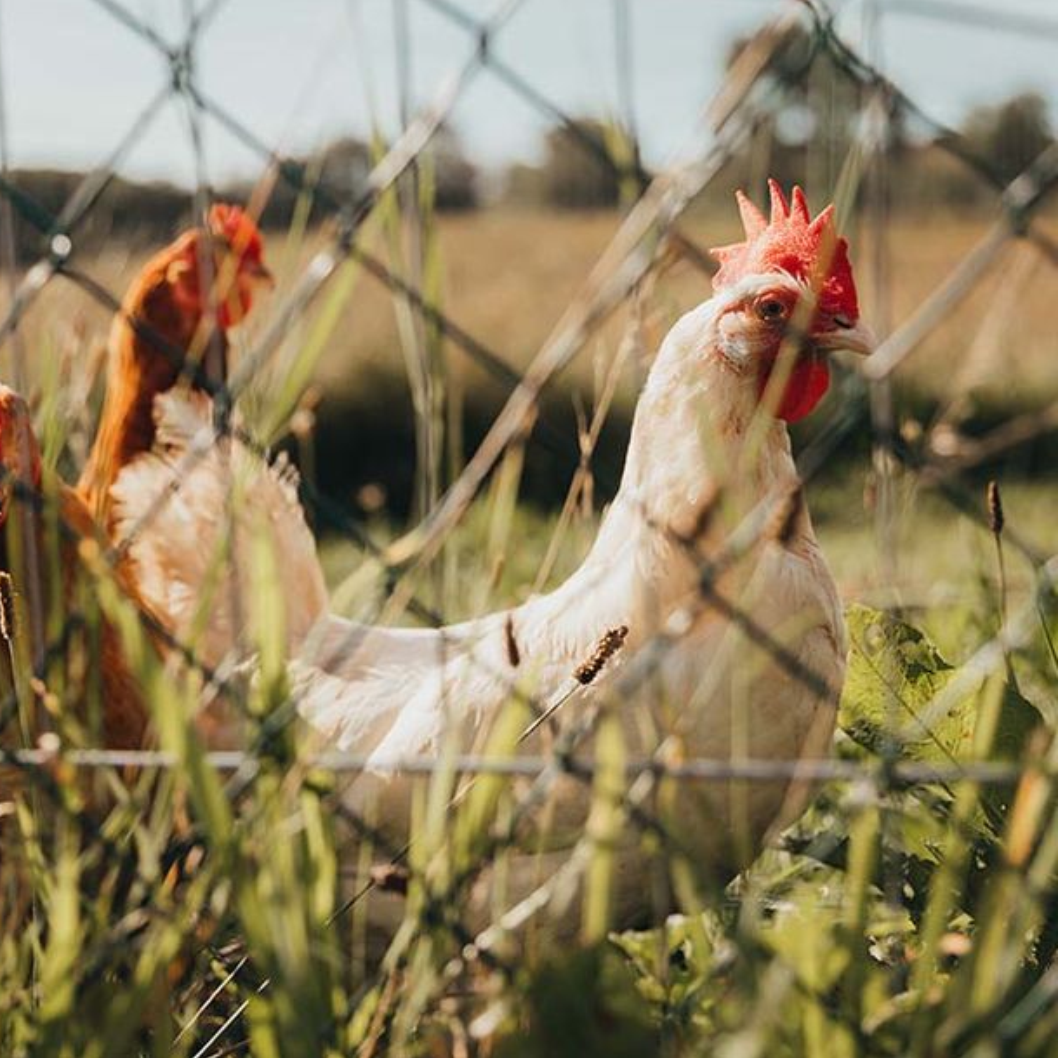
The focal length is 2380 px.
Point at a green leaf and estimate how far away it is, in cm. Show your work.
Location: (899, 690)
Edge pixels: (852, 605), (938, 760)
Apparent size = √((938 − 852)² + (760 − 605)²) = 177 px
True size ≈ 7.0 cm
Distance from the camera = focal length × true size ÷ apparent size = 2380 × 7.0 ÷ 177 = 94.1 cm
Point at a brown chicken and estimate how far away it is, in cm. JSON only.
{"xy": [117, 442], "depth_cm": 141.8}
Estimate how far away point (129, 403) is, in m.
1.422
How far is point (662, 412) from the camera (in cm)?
104.5
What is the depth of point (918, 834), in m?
0.877
